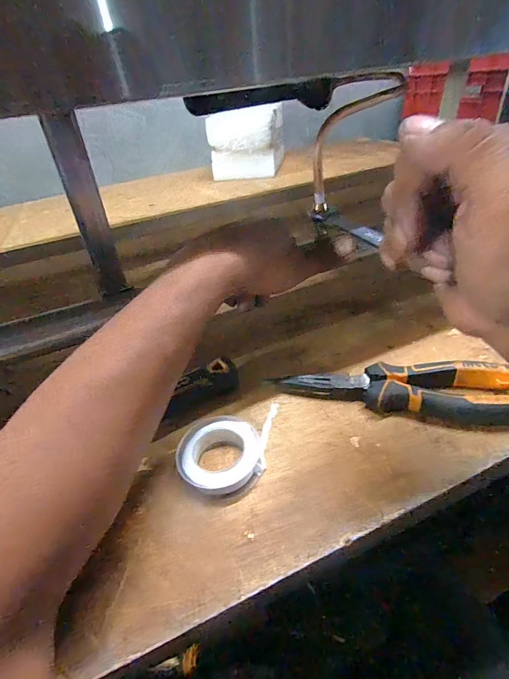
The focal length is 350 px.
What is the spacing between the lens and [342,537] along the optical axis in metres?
0.22

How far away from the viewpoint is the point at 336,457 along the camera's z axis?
0.27 m

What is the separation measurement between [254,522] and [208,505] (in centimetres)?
3.5

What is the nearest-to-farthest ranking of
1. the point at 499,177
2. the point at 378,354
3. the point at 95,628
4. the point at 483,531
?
1. the point at 499,177
2. the point at 95,628
3. the point at 378,354
4. the point at 483,531

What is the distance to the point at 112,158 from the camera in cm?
111.6

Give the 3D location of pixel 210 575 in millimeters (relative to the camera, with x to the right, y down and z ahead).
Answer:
(-27, 142, 213)

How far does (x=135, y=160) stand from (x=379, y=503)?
1.25 m

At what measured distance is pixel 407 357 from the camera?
13.75 inches

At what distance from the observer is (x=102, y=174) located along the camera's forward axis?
1.11 m

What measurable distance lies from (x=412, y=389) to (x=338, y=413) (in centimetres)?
6.3

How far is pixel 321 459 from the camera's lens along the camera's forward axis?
26.9 centimetres

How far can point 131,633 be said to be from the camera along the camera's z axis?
194 mm

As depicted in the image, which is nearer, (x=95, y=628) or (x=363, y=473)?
(x=95, y=628)

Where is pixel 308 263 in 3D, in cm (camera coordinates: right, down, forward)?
(5.2, -7.4, 34.6)

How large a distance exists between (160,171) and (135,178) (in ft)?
0.29

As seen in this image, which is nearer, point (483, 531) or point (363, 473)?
point (363, 473)

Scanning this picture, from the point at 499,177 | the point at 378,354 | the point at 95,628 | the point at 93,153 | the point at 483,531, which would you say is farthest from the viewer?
the point at 93,153

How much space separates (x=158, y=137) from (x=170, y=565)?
4.133 ft

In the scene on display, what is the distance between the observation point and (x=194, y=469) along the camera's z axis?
25.4 centimetres

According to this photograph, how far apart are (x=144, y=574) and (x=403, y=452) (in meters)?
0.20

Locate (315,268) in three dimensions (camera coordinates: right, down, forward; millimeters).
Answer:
(60, -69, 345)

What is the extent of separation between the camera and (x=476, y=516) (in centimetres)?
75.6
